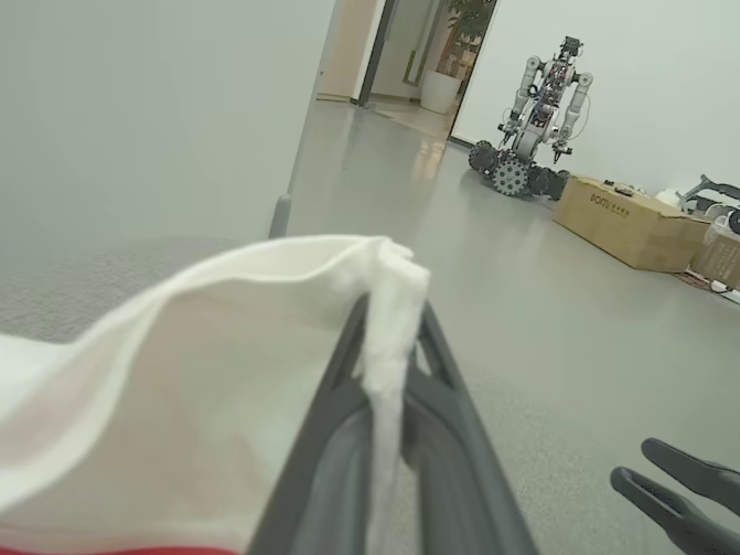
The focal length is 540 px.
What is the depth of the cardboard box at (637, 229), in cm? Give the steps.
True span ≈ 62.0 cm
Opposite edges: (565, 193), (692, 257)
Apparent span = √((692 - 565)² + (257 - 193)²) = 142 px
Distance from the camera = focal length × true span / apparent span = 540 × 62.0 / 142 = 235.8 cm
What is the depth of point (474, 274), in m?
1.72
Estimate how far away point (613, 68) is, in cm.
298.9
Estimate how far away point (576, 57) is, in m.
2.85
